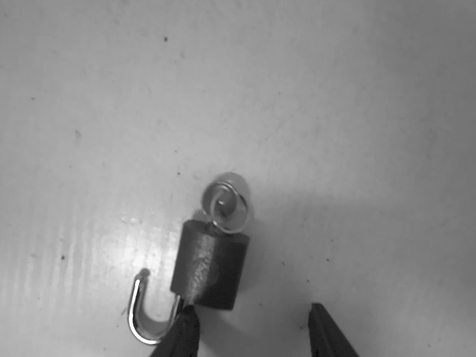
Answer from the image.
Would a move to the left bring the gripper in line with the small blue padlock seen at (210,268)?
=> Yep.
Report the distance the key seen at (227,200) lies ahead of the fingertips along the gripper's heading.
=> Moving straight along its axis, the tool tip reaches the level of the key seen at (227,200) after 18 mm.
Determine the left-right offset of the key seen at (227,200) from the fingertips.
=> Relative to the jaws, the side-to-side position of the key seen at (227,200) is 9 mm to the left.
